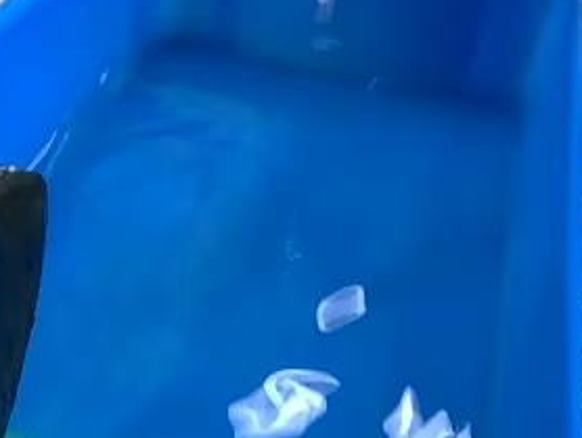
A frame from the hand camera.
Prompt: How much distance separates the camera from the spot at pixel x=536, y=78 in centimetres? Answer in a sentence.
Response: From the viewpoint of this photo, the spot at pixel x=536, y=78 is 33.4 cm away.

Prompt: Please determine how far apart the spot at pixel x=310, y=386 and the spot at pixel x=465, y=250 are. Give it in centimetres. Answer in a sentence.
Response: The spot at pixel x=310, y=386 and the spot at pixel x=465, y=250 are 8.8 cm apart.

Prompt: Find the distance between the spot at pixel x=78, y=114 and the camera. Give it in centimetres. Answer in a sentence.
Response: The estimated depth of the spot at pixel x=78, y=114 from the camera is 33.2 cm.

